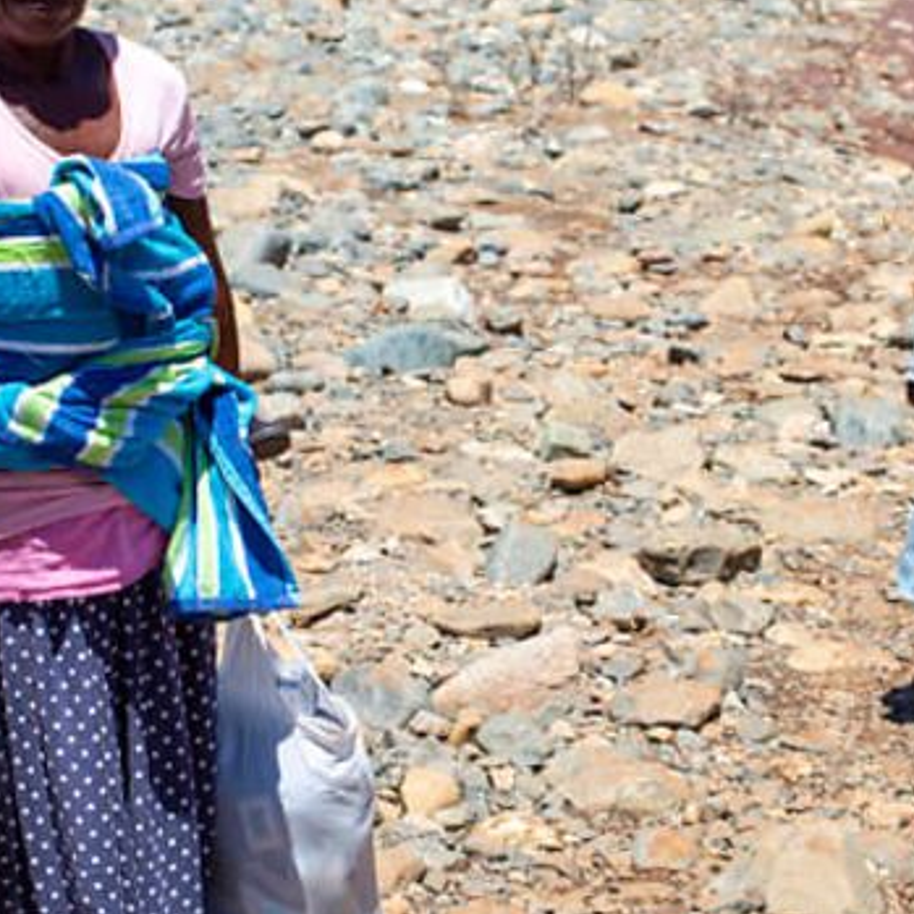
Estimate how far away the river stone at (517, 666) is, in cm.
402.3
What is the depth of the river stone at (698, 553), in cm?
451.6
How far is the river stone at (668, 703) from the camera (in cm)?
398.2
